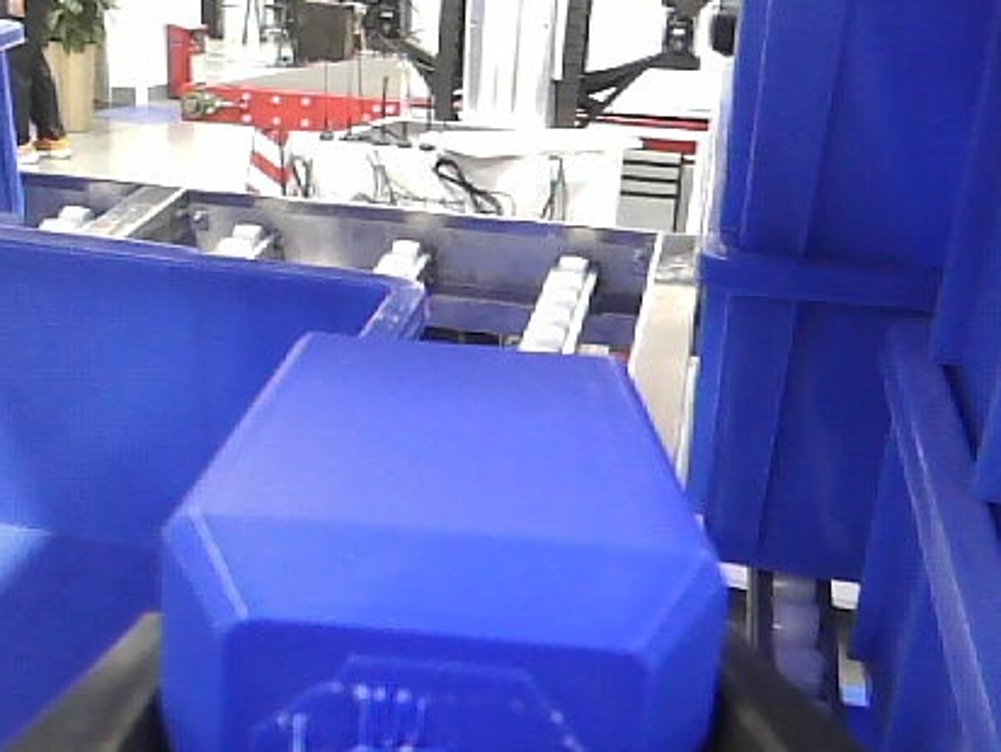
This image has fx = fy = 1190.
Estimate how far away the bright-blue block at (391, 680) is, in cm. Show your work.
True span ≈ 4.3 cm
Opposite edges: (166, 680), (713, 680)
Span in pixels = 713 − 166 = 547 px
Depth = focal length × true span ÷ span in pixels = 1190 × 4.3 ÷ 547 = 9.4 cm
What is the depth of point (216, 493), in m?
0.099
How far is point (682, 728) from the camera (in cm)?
9.2
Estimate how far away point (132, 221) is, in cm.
104.6
